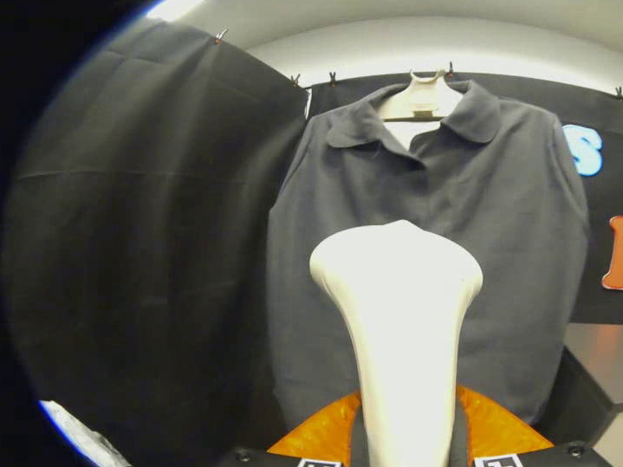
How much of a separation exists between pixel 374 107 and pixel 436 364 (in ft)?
1.54

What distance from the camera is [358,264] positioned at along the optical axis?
13.2 cm

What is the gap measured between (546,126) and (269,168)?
3.554 ft

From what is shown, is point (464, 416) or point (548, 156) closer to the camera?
point (464, 416)

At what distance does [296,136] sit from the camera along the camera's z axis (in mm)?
1428

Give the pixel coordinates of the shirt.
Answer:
(472, 197)

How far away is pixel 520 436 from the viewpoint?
54 millimetres

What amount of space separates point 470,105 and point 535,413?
0.53 meters

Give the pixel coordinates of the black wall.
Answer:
[143,243]

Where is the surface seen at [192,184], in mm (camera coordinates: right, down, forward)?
(-408, -194, 882)

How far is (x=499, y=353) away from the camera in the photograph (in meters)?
0.26

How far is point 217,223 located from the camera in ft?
3.17

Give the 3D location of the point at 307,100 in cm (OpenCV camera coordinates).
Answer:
(-9.6, -89.2, 152.8)

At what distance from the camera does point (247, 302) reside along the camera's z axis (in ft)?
3.41

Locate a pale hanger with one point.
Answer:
[420, 100]

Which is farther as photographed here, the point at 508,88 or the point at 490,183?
the point at 508,88

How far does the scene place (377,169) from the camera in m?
0.40

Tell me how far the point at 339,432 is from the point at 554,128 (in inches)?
18.89

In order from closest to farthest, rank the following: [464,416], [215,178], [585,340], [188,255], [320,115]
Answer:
[464,416], [585,340], [320,115], [188,255], [215,178]

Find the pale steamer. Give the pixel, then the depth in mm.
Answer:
(403, 365), 97 mm

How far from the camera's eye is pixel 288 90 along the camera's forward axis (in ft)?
4.45
